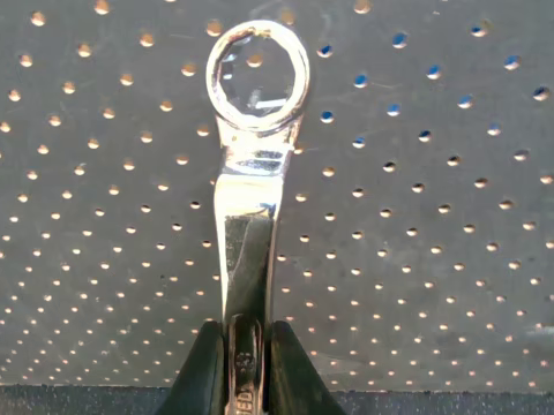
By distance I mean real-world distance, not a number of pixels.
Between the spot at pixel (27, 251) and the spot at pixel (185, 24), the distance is 16.3 cm.
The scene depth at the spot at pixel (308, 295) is 22.0 cm.
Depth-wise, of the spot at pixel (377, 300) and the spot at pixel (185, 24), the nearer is the spot at pixel (185, 24).
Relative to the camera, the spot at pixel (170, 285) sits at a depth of 21.8 cm.
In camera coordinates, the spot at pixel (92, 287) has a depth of 22.2 cm.
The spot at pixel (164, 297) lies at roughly 22.5 cm from the camera.
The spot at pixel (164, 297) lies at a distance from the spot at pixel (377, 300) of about 12.7 cm.
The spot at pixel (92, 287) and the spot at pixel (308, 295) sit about 13.3 cm from each other.
